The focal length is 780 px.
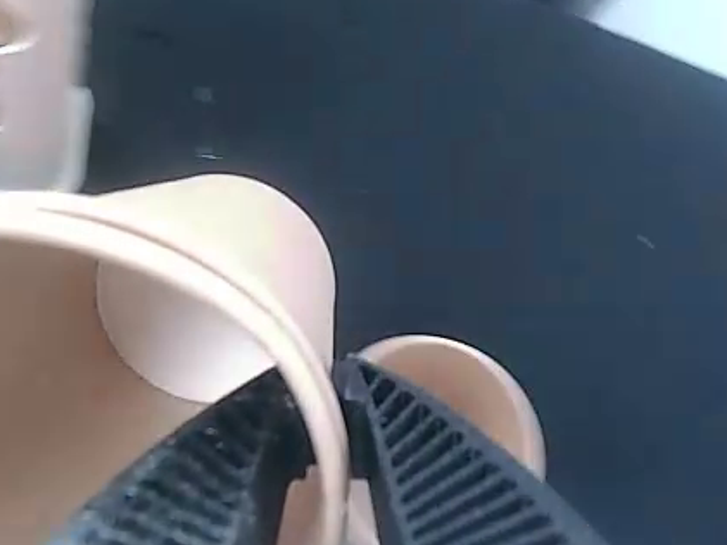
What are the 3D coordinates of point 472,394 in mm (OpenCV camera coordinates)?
(39, 44, 281)

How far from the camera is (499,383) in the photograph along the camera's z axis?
0.277 meters

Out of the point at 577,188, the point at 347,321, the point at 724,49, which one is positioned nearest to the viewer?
the point at 347,321

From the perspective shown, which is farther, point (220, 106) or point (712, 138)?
point (712, 138)

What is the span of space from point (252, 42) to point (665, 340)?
0.877ft

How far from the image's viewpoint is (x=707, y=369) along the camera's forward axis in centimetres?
41.0

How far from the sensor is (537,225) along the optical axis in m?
0.411

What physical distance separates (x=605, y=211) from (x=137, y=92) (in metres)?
0.253

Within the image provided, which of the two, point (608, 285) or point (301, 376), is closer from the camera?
point (301, 376)

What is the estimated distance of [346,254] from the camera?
14.65 inches

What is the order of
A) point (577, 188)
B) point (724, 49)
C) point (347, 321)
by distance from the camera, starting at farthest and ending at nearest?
point (724, 49) → point (577, 188) → point (347, 321)

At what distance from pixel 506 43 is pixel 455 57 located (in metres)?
0.038

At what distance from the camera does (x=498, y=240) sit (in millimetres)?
400

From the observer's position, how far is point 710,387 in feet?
1.336

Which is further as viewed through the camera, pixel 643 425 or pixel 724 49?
pixel 724 49

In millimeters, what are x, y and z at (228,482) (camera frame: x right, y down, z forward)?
(-17, 26, 99)

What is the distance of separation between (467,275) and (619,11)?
93.8cm

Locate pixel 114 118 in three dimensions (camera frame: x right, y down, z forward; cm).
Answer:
(-11.3, -7.1, 36.3)

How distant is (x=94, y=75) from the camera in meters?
0.367

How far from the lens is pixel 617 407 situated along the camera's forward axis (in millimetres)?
386

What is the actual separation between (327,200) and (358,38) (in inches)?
4.01

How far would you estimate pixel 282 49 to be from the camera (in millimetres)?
403

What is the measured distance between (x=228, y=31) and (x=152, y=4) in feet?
0.125
